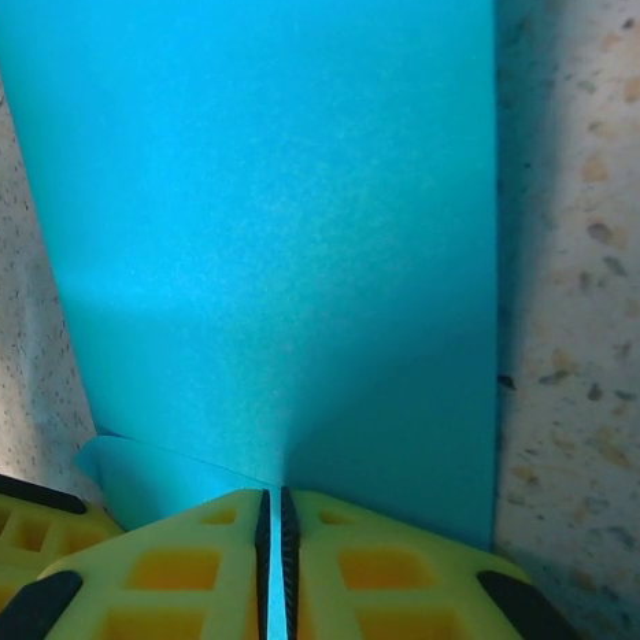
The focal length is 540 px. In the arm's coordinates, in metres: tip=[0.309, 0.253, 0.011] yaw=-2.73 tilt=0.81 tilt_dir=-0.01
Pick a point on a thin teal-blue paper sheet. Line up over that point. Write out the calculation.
Thin teal-blue paper sheet: at (259, 161)
Going straight down, the gripper lands at: (285, 511)
Offset right in the picture ~ 0.003 m
Offset up in the picture ~ 0.059 m
Picture right, in the arm's axes = (cos(yaw), sin(yaw)) = (cos(-2.73), sin(-2.73)) = (-0.916, -0.400)
Picture up, in the arm's axes = (-sin(yaw), cos(yaw)) = (0.400, -0.916)
Move = offset right * picture right + offset up * picture up = 0.003 * (-0.916, -0.400) + 0.059 * (0.400, -0.916) = (0.021, -0.055) m
Target = tip + move = (0.309, 0.253) + (0.021, -0.055) = (0.330, 0.198) m
Distance to move = sqrt(0.021**2 + (-0.055)**2) = 0.059 m
Lined up already (within 0.02 m)? 0.059 >= 0.02, so no
